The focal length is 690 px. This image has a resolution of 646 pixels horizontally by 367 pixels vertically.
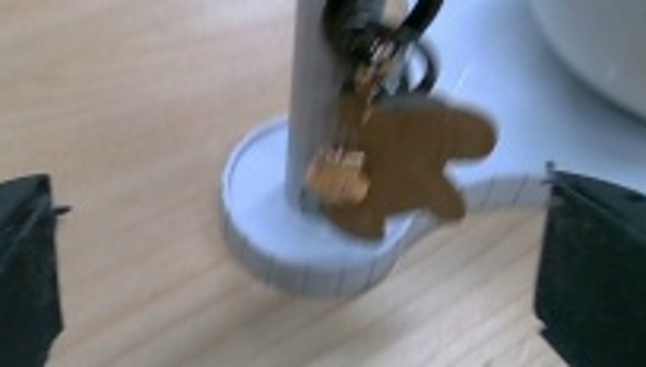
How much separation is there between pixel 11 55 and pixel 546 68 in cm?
19.5

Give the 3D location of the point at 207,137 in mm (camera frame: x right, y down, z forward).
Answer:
(-40, -16, 233)

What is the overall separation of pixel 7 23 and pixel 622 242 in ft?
0.80

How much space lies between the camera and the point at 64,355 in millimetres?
181

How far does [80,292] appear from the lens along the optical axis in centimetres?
19.3

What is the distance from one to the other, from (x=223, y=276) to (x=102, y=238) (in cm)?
3.9

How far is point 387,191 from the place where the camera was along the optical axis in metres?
0.17

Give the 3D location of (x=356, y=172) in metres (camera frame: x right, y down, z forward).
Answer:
(0.007, -0.003, 0.167)

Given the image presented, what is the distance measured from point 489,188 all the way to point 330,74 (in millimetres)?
83

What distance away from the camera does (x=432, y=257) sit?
0.21m

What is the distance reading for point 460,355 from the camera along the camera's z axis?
0.645 feet

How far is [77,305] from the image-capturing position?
0.19 m

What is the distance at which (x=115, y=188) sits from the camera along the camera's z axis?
0.22 meters

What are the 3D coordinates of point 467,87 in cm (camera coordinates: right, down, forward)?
(4.8, -3.3, 24.3)

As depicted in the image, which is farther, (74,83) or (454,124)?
(74,83)

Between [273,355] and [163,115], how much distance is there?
95 millimetres

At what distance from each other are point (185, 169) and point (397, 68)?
0.305 feet

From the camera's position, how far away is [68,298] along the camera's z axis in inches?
7.51

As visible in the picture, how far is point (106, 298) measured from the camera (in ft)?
0.63
